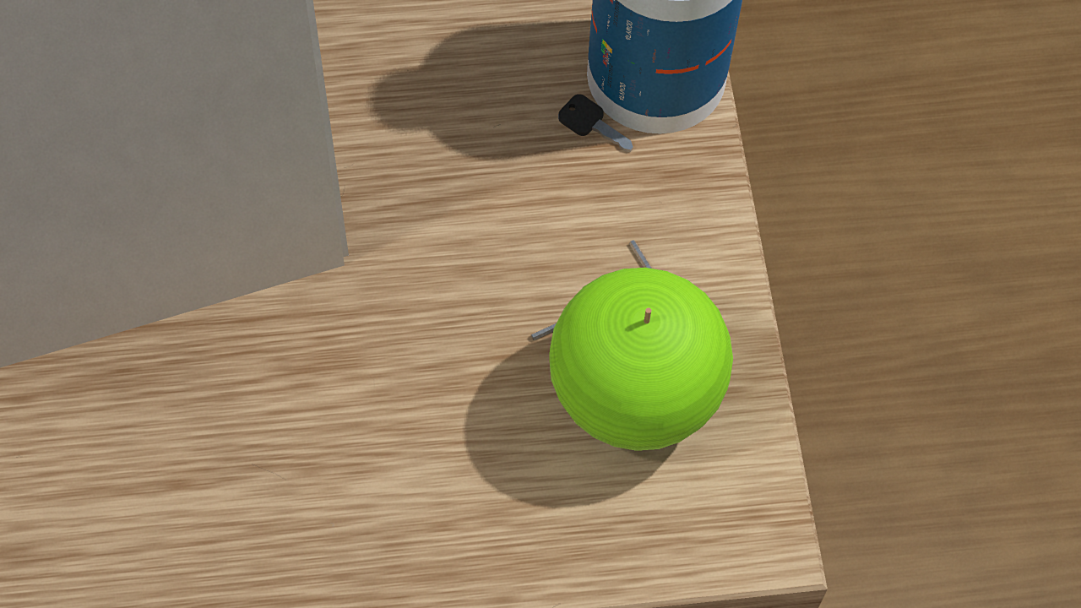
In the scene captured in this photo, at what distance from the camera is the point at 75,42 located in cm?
69.6

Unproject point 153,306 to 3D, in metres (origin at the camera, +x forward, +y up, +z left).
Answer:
(0.881, -0.001, 0.178)

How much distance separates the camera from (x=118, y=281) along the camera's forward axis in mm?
852

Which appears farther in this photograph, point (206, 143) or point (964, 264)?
point (964, 264)

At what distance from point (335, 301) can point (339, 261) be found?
19 millimetres

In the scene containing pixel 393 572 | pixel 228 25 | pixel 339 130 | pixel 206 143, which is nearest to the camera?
pixel 228 25

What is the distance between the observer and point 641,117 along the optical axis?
936 millimetres

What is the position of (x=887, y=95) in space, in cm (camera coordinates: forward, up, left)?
(184.3, 20.1, -33.3)

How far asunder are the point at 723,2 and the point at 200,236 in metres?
0.255

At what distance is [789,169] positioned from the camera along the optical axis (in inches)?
70.97

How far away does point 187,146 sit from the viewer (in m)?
0.778

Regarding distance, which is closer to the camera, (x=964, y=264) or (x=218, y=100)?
(x=218, y=100)

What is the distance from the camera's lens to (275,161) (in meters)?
0.811

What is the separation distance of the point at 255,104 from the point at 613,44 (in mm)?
201

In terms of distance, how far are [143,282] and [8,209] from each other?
0.323 feet

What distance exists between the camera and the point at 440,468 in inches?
34.03

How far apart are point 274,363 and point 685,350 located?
197mm

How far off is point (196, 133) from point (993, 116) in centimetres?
121.1

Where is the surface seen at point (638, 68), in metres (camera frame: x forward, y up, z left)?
(0.901, 0.110, -0.046)

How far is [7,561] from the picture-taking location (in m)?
0.840

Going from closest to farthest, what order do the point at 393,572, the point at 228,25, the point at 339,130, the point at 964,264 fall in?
the point at 228,25, the point at 393,572, the point at 339,130, the point at 964,264

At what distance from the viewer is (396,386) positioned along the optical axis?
0.882 m

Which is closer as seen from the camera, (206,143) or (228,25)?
(228,25)
